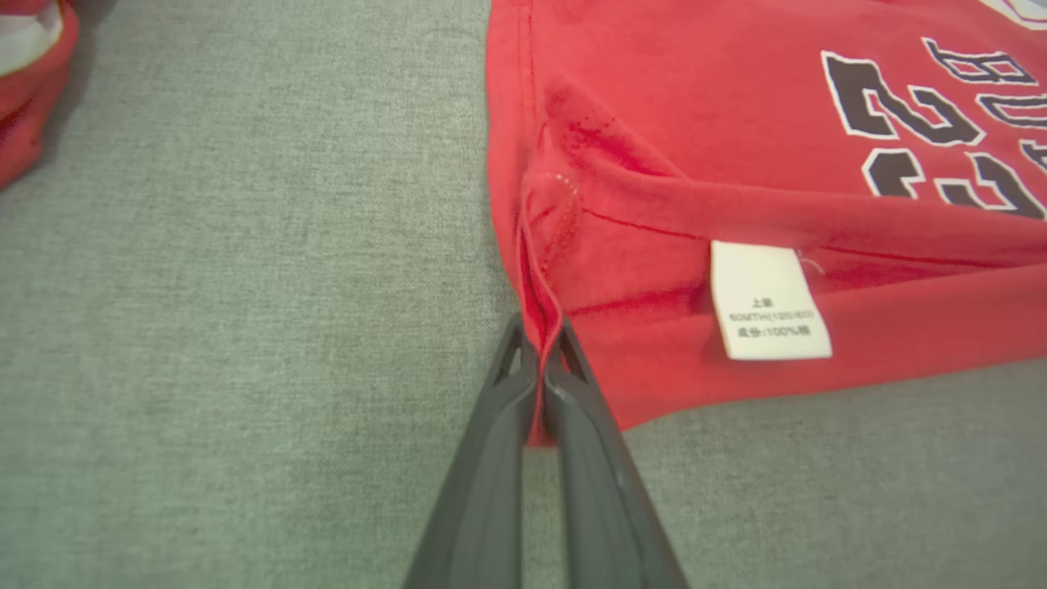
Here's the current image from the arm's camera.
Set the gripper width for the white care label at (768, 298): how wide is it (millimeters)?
around 28mm

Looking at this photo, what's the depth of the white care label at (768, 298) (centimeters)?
around 11cm

